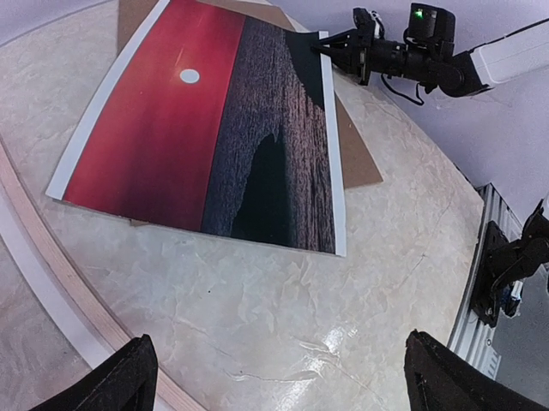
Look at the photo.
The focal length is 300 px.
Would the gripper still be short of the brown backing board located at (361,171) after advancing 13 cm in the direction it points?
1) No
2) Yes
2

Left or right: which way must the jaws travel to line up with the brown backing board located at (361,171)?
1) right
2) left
1

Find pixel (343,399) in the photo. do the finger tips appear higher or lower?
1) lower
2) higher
2

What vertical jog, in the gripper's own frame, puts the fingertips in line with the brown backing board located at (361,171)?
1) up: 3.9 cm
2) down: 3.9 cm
2

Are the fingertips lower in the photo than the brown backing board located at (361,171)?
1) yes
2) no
1

